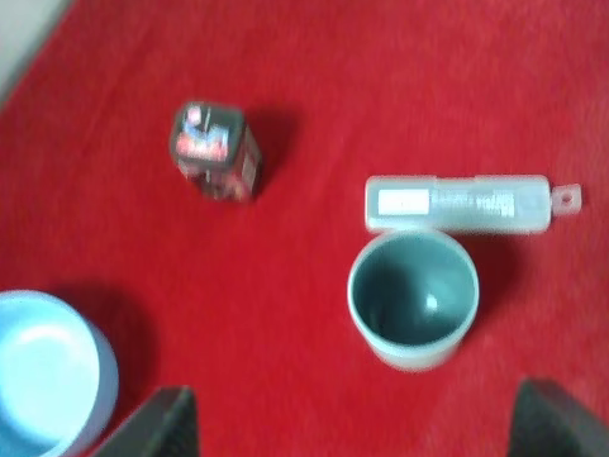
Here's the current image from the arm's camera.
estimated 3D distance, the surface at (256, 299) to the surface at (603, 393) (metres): 0.235
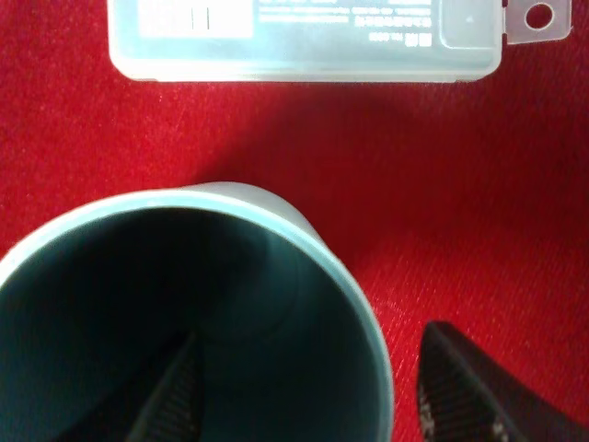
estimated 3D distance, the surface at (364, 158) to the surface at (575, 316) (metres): 0.095
